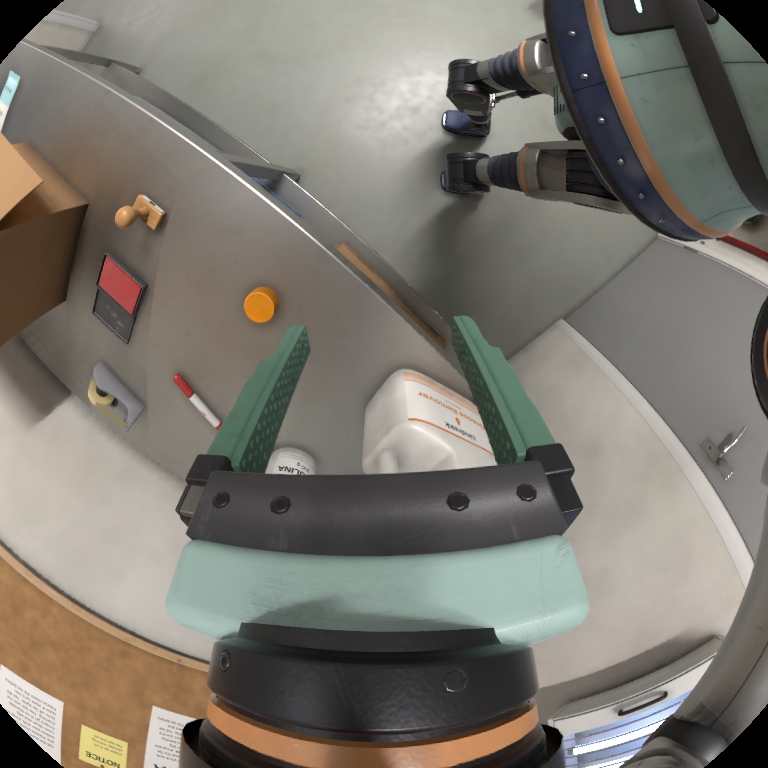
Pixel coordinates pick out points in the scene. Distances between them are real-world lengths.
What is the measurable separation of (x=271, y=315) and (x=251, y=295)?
0.04 m

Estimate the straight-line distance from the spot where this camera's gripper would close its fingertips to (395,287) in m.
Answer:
0.91

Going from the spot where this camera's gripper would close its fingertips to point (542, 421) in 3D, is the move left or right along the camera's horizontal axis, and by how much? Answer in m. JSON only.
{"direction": "right", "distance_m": 0.053}

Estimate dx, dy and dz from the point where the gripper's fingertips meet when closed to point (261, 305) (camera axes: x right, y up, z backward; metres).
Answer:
(-0.164, 0.078, -0.212)

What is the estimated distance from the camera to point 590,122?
15.0 centimetres

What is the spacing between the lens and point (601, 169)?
0.18 m

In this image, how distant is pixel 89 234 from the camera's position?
0.29 meters

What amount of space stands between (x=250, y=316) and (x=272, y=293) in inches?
1.77

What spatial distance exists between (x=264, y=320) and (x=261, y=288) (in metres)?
0.04

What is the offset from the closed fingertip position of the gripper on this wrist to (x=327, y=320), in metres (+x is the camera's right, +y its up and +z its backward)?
(-0.078, 0.062, -0.251)

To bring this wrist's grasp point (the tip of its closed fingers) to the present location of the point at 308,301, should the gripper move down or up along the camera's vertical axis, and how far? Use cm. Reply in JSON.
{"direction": "up", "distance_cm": 8.6}

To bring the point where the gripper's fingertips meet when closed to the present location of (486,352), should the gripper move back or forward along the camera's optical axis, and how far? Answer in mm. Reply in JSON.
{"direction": "back", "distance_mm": 43}

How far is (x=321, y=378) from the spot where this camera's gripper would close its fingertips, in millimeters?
323

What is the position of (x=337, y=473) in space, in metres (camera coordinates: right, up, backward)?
(-0.098, -0.189, -0.612)

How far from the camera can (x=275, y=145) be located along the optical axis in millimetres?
870

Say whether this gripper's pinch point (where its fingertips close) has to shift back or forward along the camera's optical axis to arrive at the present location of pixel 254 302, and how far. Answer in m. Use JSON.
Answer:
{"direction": "forward", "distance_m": 0.209}

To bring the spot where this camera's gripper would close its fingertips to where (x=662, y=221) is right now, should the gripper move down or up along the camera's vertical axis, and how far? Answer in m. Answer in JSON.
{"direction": "up", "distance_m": 0.135}

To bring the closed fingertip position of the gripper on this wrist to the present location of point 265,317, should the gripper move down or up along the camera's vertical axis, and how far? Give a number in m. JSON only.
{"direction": "up", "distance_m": 0.064}

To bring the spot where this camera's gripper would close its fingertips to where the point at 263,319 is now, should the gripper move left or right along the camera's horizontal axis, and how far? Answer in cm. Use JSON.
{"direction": "left", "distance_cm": 16.5}

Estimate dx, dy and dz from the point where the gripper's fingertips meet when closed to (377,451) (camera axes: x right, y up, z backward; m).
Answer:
(-0.006, -0.116, -0.217)
